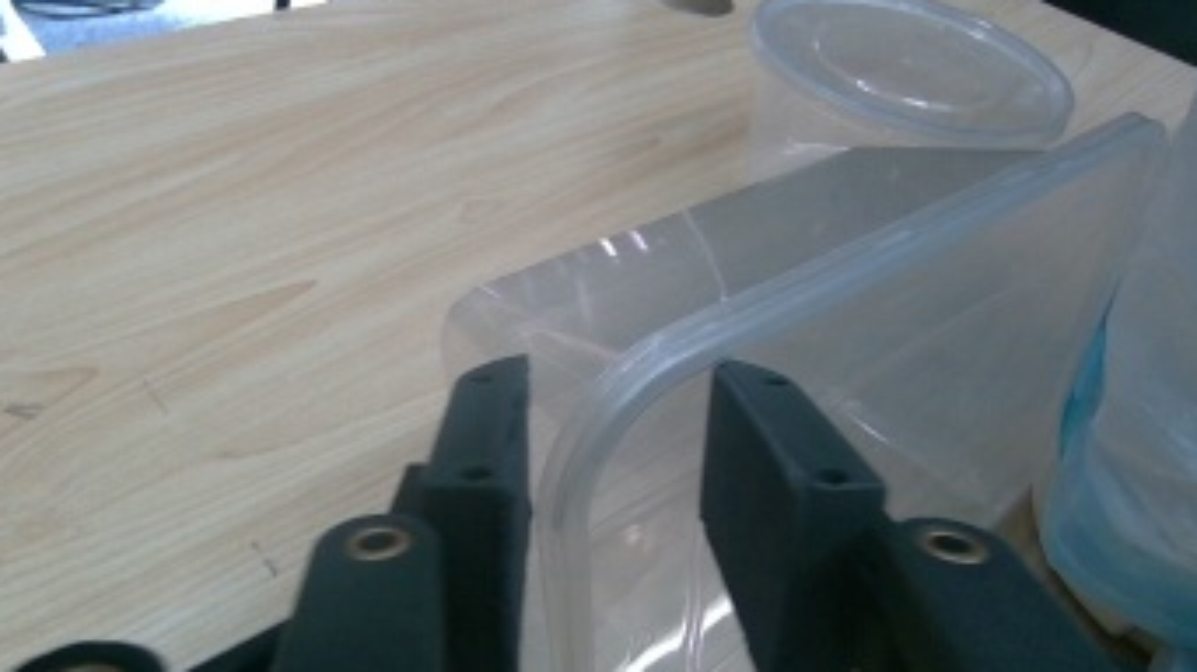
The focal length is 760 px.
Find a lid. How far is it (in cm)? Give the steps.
Pixel: (887, 54)
Edges: (753, 18), (1069, 109)
Size in pixels = √((1069 − 753)² + (109 − 18)²) = 329 px
Real size ≈ 11.6 cm
Distance from the camera = focal length × real size / size in pixels = 760 × 11.6 / 329 = 26.8 cm
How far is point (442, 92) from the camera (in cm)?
35.3
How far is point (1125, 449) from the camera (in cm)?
16.5
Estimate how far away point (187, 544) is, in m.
0.19
